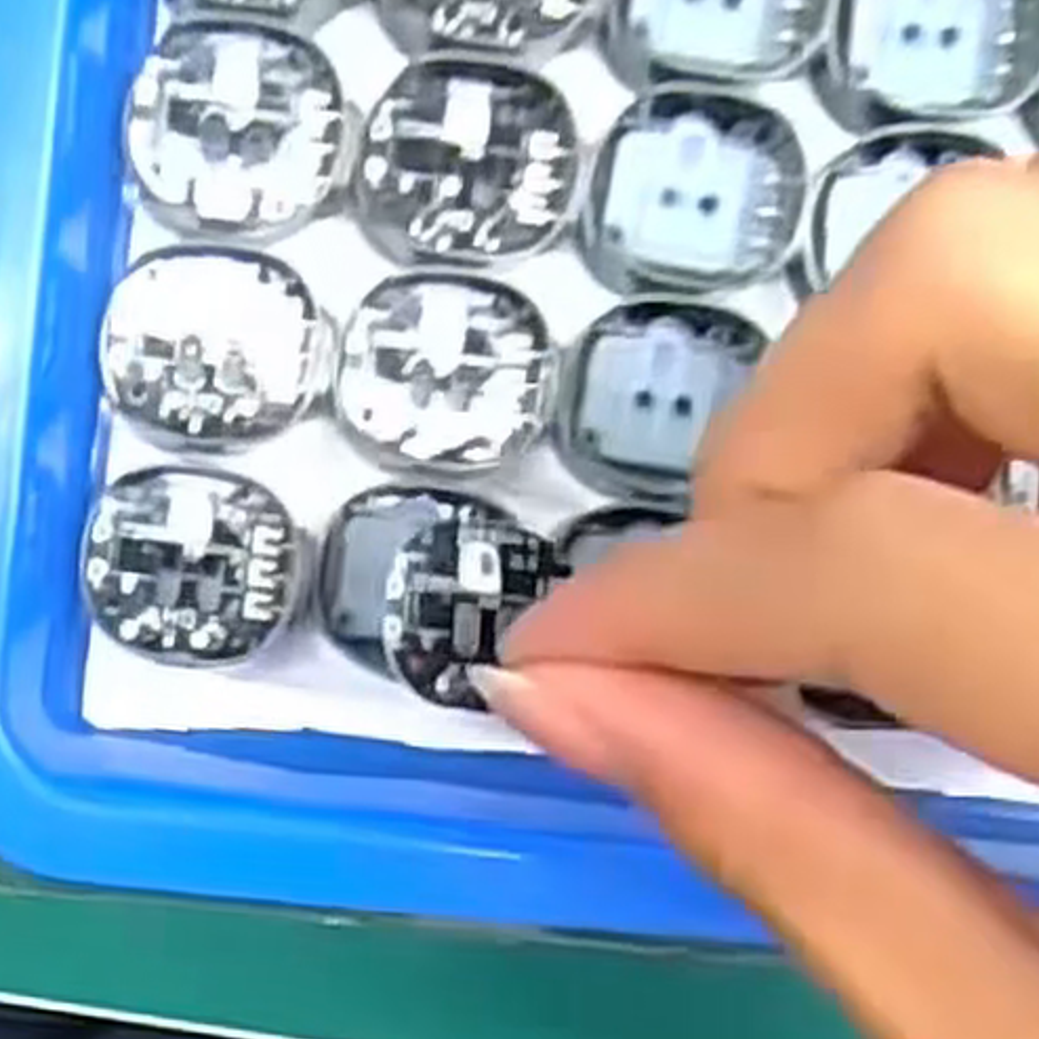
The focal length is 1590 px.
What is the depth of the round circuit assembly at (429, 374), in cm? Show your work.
Edges: (334, 371), (555, 371)
True span ≈ 2.8 cm
Apparent span = 555 - 334 = 221 px
Distance = focal length * true span / apparent span = 1590 * 2.8 / 221 = 20.1 cm
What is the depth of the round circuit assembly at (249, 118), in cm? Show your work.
Edges: (124, 130), (347, 130)
True span ≈ 2.8 cm
Apparent span = 347 - 124 = 223 px
Distance = focal length * true span / apparent span = 1590 * 2.8 / 223 = 20.0 cm
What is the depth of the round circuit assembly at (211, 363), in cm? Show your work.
Edges: (97, 350), (323, 350)
True span ≈ 2.9 cm
Apparent span = 323 - 97 = 226 px
Distance = focal length * true span / apparent span = 1590 * 2.9 / 226 = 20.4 cm
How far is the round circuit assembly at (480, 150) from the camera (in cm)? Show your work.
Edges: (356, 164), (580, 165)
True span ≈ 2.8 cm
Apparent span = sqrt((580 - 356)^2 + (165 - 164)^2) = 224 px
Distance = focal length * true span / apparent span = 1590 * 2.8 / 224 = 19.9 cm
